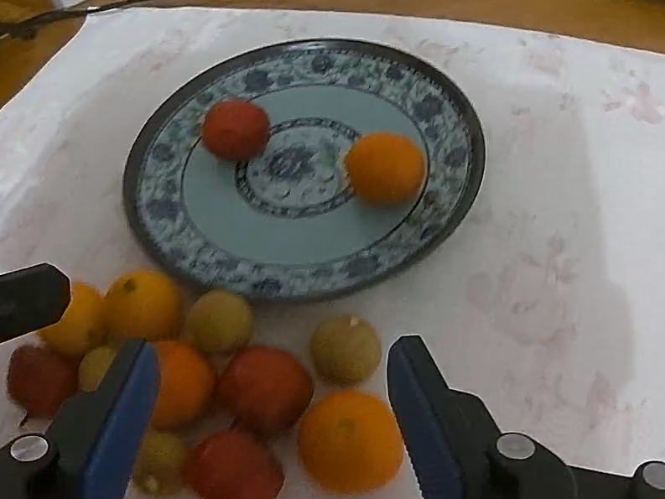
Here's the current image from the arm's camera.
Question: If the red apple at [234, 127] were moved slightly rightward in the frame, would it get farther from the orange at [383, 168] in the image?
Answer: No.

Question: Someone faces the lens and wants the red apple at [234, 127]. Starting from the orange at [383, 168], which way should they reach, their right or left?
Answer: Right.

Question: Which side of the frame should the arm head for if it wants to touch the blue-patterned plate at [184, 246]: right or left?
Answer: Left.

